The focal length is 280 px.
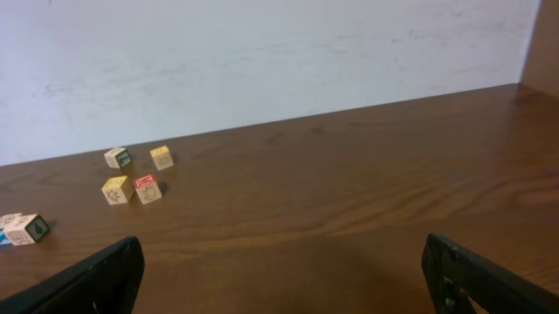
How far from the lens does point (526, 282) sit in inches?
2.49

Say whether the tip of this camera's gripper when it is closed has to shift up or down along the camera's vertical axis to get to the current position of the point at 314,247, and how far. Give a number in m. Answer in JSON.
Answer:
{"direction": "down", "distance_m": 0.064}

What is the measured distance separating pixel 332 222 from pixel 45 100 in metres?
0.62

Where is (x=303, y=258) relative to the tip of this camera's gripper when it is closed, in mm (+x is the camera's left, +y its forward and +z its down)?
(-28, 200, 73)

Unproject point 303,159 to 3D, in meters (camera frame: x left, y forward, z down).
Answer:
(-0.043, 0.463, 0.006)

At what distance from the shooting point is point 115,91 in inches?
22.27

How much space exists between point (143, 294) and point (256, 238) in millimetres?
127

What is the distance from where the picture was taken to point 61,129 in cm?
60.3

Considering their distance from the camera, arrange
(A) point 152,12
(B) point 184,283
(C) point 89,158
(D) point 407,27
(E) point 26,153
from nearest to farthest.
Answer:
(B) point 184,283 → (A) point 152,12 → (D) point 407,27 → (C) point 89,158 → (E) point 26,153

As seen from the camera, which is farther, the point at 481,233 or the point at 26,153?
the point at 26,153

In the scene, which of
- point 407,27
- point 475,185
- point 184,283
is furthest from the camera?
point 407,27

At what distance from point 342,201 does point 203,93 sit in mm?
366

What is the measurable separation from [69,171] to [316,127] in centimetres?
48.6

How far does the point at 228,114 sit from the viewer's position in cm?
60.1

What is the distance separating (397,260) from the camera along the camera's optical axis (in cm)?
27.7

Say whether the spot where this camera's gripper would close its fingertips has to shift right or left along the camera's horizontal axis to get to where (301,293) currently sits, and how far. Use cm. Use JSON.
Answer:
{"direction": "right", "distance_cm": 2.3}

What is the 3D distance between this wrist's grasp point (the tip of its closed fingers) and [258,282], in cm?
20.5

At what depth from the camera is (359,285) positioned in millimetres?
259

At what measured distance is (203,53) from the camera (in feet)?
1.76

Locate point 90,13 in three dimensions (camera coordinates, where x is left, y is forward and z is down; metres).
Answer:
(0.330, 0.496, -0.252)

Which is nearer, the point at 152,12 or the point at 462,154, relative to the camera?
the point at 462,154

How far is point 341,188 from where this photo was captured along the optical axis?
385mm

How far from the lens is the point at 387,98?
604 millimetres

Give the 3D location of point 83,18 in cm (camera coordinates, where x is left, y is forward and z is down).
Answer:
(34.4, 49.9, -24.4)

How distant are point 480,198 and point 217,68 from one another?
0.47 meters

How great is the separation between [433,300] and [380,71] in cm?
55.2

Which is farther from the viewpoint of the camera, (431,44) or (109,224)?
(431,44)
